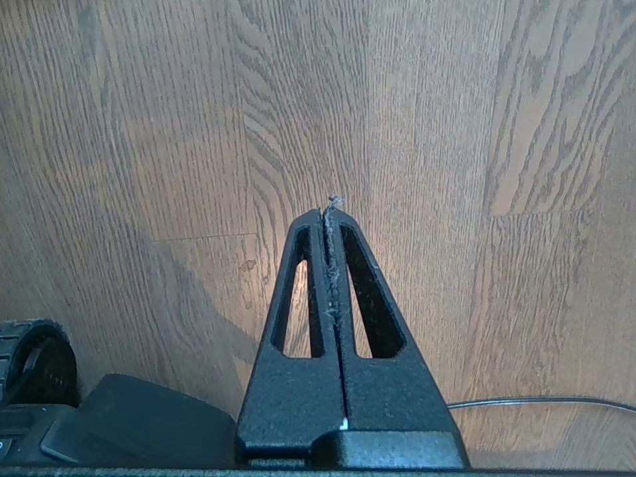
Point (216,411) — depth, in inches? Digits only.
20.3
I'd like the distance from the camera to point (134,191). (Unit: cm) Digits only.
45.2
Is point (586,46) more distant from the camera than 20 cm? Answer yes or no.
yes
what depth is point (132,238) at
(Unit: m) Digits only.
0.473
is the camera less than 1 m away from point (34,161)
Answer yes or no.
yes
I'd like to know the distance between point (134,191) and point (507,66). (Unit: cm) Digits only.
39.8
